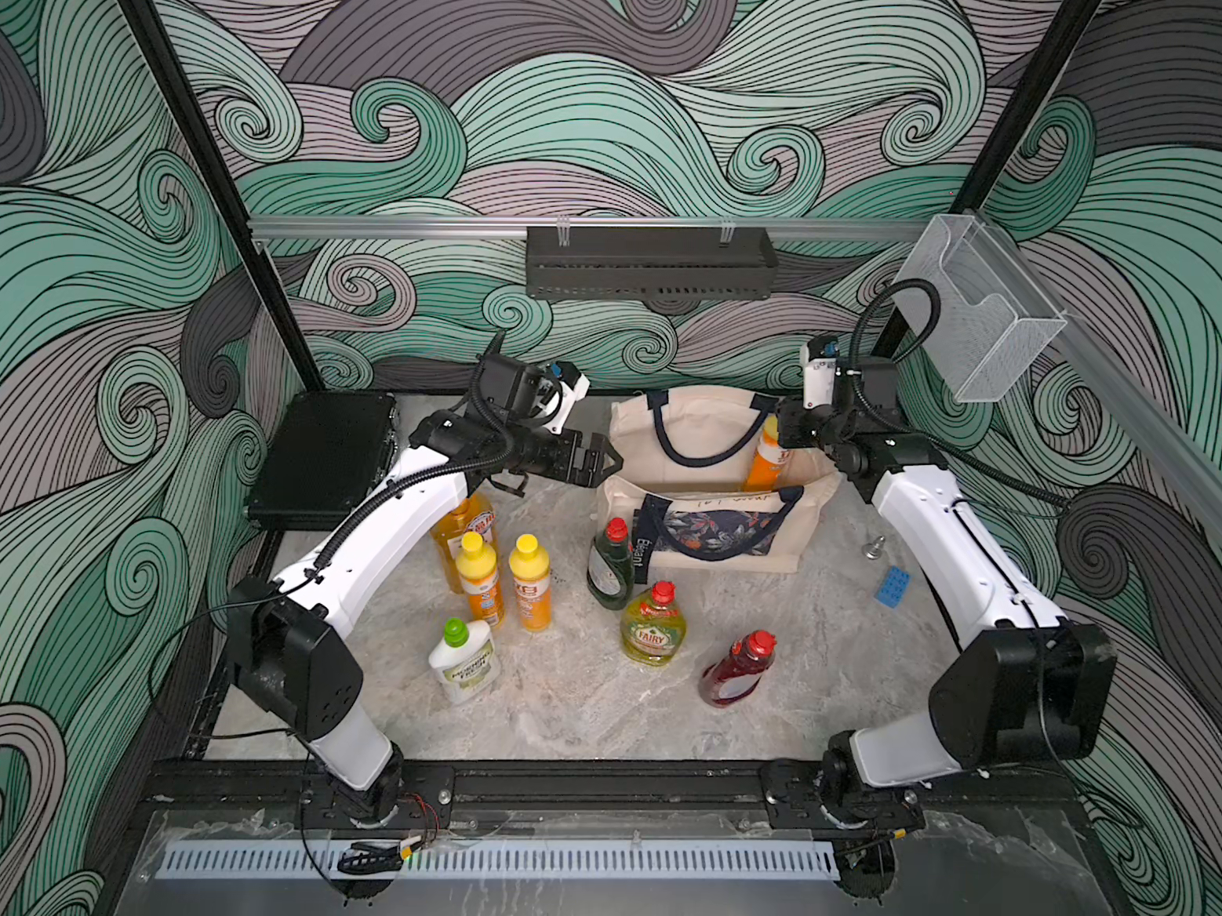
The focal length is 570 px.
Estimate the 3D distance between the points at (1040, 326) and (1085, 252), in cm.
10.3
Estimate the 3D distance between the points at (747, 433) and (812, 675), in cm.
38.1
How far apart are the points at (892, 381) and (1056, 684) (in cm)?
30.6
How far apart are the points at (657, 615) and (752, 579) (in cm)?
27.5
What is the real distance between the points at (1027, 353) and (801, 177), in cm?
42.2
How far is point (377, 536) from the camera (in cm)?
48.7
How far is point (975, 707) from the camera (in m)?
0.437
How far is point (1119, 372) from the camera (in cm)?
68.3
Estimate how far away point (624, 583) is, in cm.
84.9
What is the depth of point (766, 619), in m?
0.913
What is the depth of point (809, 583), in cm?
95.6
